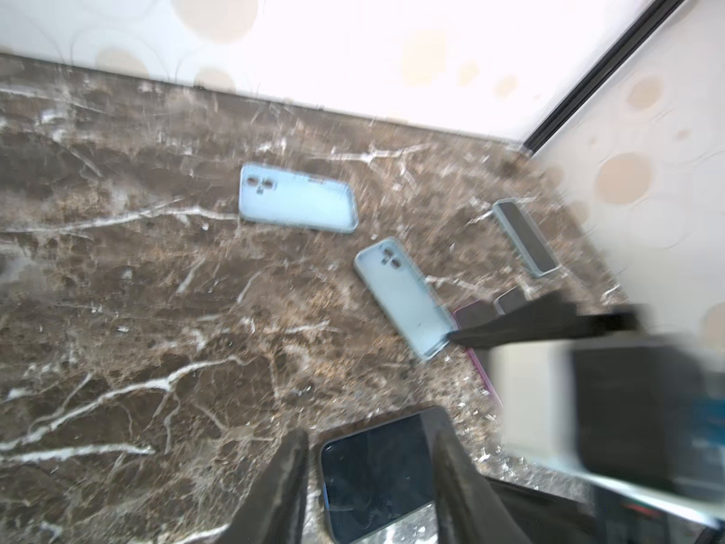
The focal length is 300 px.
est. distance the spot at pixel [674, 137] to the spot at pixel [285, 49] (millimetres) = 735
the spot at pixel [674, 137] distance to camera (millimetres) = 577
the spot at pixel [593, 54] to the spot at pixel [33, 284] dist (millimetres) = 958
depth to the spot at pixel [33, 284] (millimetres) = 257
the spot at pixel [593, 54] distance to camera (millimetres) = 634
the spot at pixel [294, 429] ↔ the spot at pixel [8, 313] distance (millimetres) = 240
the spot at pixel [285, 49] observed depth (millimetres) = 462
